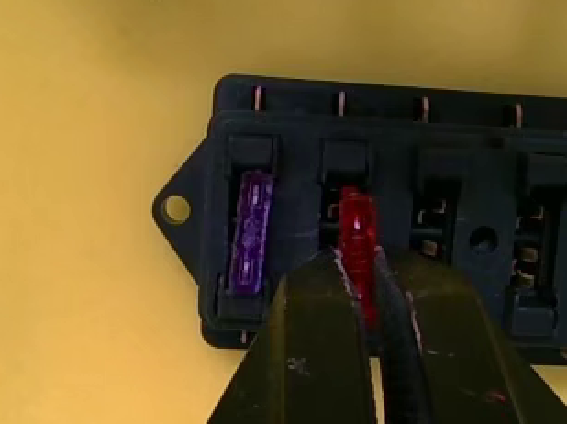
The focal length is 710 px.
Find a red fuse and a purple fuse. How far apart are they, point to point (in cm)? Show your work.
Red fuse: pixel (358, 212), depth ≈ 10.9 cm
Purple fuse: pixel (255, 188), depth ≈ 11.5 cm
Offset across the image ≈ 1.6 cm
Depth offset = 11.5 - 10.9 = 0.6 cm
Total distance = sqrt(offset across the image^2 + depth offset^2) = sqrt(1.6^2 + 0.6^2) = 1.7 cm
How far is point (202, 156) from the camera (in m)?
0.125
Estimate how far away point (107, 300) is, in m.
0.134
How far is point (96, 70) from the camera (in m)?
0.131
